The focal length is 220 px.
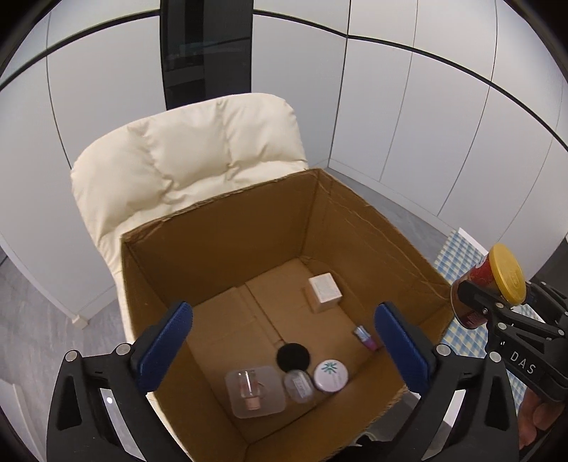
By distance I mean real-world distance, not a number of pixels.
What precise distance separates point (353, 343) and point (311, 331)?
8.2 cm

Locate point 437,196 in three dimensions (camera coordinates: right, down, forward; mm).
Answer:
(974, -274, 1095)

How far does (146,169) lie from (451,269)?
709 mm

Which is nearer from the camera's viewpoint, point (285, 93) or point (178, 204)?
point (178, 204)

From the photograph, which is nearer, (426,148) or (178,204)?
(178,204)

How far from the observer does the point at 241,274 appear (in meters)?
0.390

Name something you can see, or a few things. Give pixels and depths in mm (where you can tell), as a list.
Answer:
- small purple tube [365, 337]: 346 mm
- black disc [293, 356]: 317 mm
- cream padded chair [185, 166]: 389 mm
- open cardboard box [220, 245]: 304 mm
- clear plastic pack [255, 391]
- small white carton [325, 291]: 361 mm

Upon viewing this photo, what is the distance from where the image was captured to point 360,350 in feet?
1.111

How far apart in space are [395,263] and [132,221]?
0.436 m

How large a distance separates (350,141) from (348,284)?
129.7cm

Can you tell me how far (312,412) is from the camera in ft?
0.813

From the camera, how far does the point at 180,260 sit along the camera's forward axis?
0.275 m

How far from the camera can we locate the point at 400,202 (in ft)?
4.343

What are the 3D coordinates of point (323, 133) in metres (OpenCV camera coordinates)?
(0.279, -0.722, 1.330)

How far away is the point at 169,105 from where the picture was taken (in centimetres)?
55.6

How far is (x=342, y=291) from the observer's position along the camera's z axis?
15.33 inches

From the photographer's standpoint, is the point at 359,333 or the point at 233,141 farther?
the point at 233,141

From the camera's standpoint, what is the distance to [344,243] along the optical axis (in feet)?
1.135
